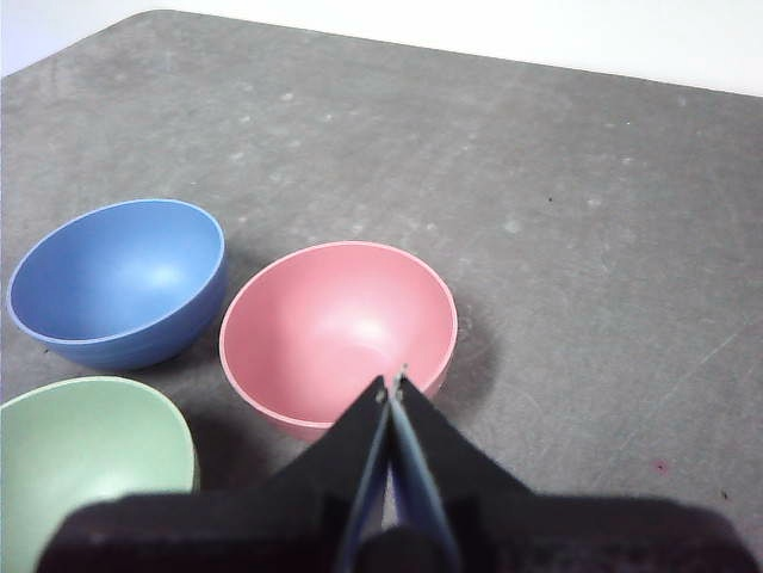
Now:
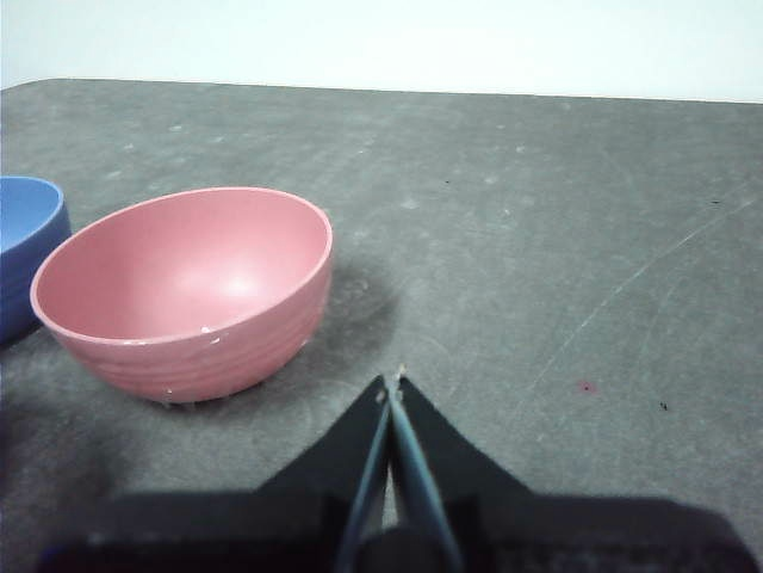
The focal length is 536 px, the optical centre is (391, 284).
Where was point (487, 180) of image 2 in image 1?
[590, 202]
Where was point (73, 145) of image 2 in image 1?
[194, 111]
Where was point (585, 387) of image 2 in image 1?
[659, 466]
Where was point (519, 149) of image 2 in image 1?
[625, 161]
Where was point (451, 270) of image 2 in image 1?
[548, 316]
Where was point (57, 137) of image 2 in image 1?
[178, 99]
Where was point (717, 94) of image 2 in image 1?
out of view
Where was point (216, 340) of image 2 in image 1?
hidden
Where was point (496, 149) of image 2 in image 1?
[602, 159]
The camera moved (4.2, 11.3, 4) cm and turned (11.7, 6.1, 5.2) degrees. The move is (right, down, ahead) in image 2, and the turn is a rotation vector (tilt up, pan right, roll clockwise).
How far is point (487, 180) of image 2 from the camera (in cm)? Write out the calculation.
In image 1: (590, 202)
Lens distortion: small
With the camera's turn undone = (590, 202) rotated by (-11.7, -6.1, -5.2) degrees = (522, 299)
Shift in y = 299 - 180 = 119 px
Pixels from centre = 299 - 284 = 15 px
Depth = (focal length * move down - pixels from centre * move ahead) / shift = (536 * 11.3 - 15 * 4) / 119 = (6056.8 - 60) / 119 = 5996.8 / 119 = 50.4 cm
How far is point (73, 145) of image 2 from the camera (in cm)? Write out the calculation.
In image 1: (194, 111)
Lens distortion: small
With the camera's turn undone = (194, 111) rotated by (-11.7, -6.1, -5.2) degrees = (126, 242)
Shift in y = 242 - 145 = 97 px
Pixels from centre = 242 - 284 = -42 px
Depth = (focal length * move down - pixels from centre * move ahead) / shift = (536 * 11.3 - (-42) * 4) / 97 = (6056.8 - (-168)) / 97 = 6224.8 / 97 = 64.2 cm
